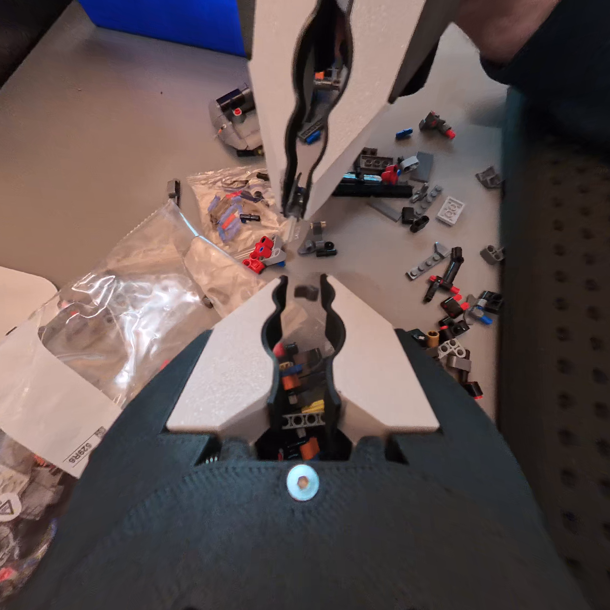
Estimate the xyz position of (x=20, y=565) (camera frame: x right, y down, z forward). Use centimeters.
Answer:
(-15.4, 14.1, 13.8)

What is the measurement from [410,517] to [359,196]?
0.754 feet

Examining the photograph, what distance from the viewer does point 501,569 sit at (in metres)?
0.039

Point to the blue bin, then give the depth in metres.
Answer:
(165,23), 0.267 metres

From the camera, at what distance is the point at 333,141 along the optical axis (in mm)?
119

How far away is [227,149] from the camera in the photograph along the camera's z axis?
243 millimetres

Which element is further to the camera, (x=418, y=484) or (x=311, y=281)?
(x=311, y=281)

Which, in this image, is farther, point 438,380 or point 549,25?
point 549,25

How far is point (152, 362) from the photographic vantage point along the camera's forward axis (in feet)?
0.586

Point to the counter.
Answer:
(82, 138)

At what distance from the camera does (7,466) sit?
15.1 centimetres

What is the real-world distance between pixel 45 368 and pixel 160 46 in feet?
1.151

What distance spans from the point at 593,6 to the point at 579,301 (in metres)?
0.177

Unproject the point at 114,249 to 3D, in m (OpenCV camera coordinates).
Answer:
(-0.138, -0.040, 0.185)

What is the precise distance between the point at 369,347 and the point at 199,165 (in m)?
0.240

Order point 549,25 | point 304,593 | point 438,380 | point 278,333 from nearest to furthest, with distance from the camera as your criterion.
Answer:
1. point 304,593
2. point 438,380
3. point 278,333
4. point 549,25

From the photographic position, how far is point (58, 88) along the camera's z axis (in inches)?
10.31

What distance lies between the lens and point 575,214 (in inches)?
7.89

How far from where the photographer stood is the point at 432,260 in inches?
8.23
